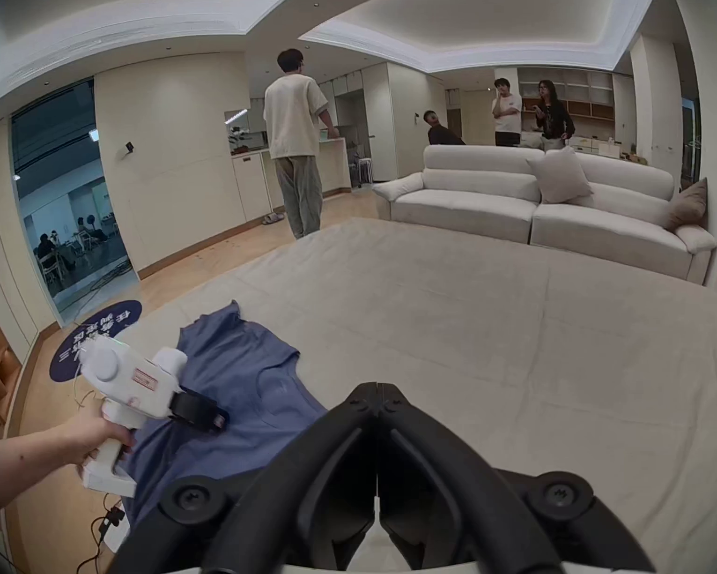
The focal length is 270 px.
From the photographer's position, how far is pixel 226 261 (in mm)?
2348

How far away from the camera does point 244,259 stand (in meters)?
2.32

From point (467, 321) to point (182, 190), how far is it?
311.8 cm

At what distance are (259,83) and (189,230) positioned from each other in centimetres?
326.0

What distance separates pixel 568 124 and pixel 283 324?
367.8 cm

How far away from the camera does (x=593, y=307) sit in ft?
1.42

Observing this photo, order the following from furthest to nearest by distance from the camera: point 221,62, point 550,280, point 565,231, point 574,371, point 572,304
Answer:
point 221,62 > point 565,231 > point 550,280 > point 572,304 > point 574,371

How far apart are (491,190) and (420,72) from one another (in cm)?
445.9

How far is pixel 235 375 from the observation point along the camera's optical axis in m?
0.42

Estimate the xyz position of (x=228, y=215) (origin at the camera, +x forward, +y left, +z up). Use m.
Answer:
(2.944, 1.590, 0.848)

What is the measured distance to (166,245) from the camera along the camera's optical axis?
2467 millimetres

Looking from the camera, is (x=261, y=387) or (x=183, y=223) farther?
(x=183, y=223)

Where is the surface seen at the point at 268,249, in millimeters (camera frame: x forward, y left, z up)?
(2430, 860, 344)

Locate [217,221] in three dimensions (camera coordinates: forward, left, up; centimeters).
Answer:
(286.2, 170.3, 75.9)

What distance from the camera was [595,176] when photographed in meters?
1.35

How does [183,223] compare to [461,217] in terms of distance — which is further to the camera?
[183,223]

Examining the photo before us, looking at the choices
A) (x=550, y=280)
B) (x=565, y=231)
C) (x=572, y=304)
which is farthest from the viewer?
(x=565, y=231)

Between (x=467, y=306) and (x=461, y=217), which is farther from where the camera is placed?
(x=461, y=217)

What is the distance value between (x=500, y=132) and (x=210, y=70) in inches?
153.01

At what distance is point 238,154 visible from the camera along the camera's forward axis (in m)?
2.79

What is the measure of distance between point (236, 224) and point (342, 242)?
8.601 feet

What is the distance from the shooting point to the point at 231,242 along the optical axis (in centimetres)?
289.9

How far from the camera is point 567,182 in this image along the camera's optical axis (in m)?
1.43
